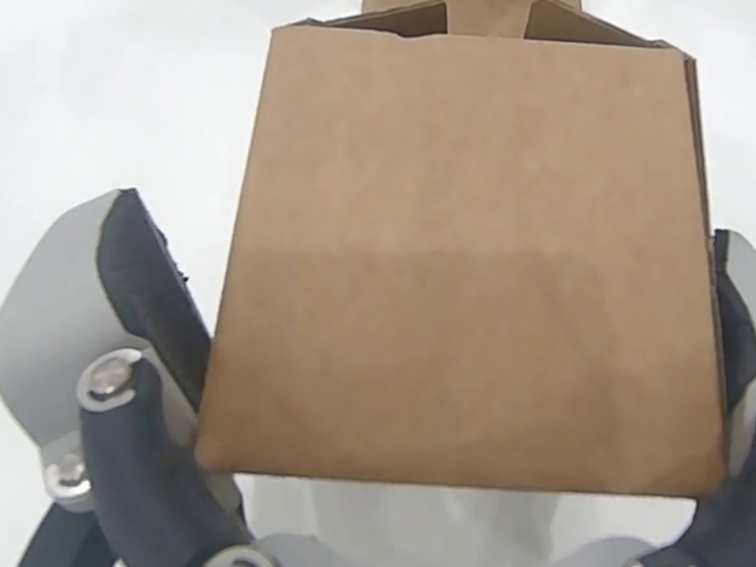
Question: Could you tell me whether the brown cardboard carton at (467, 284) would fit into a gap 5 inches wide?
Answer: Yes.

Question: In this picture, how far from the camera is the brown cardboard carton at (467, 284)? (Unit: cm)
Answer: 9.4 centimetres.

